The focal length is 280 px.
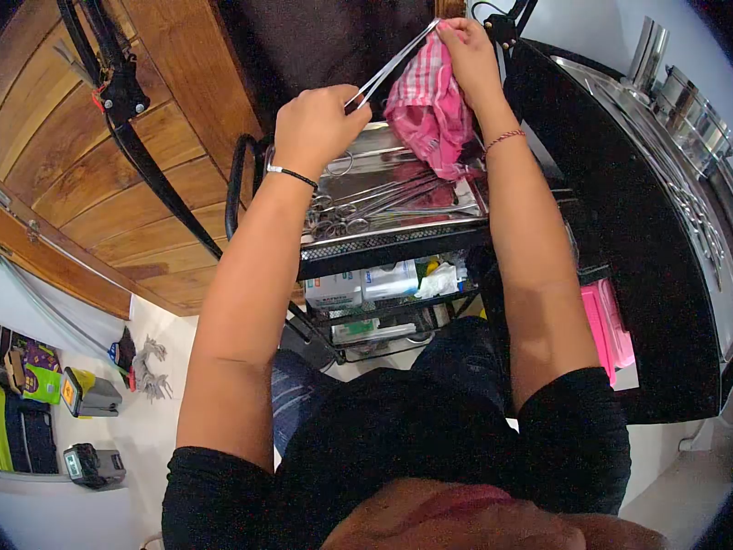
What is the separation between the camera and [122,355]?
1.021 meters

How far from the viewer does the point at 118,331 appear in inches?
43.62

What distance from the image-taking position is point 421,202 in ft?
1.369

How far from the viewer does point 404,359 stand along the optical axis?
1.031 metres

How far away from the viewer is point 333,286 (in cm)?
50.6

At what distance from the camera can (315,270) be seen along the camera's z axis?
0.320 m

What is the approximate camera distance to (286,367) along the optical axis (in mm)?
587
